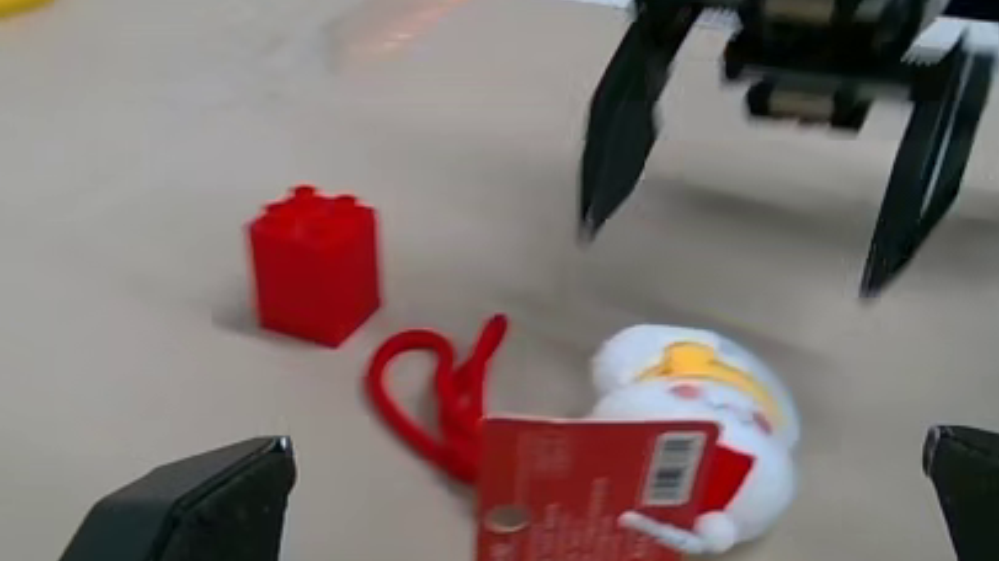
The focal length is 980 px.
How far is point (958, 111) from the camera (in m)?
0.258
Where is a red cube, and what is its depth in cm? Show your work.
Pixel: (316, 244)
Edges: (311, 187), (318, 342)
Span in pixels = sqrt((318 - 311)^2 + (342 - 187)^2) = 155 px
Actual span: about 4.9 cm
Distance = focal length * actual span / span in pixels = 980 * 4.9 / 155 = 31.0 cm
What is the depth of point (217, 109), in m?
0.493
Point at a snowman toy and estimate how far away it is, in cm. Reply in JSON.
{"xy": [655, 372], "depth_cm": 25.0}
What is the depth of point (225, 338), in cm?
32.4
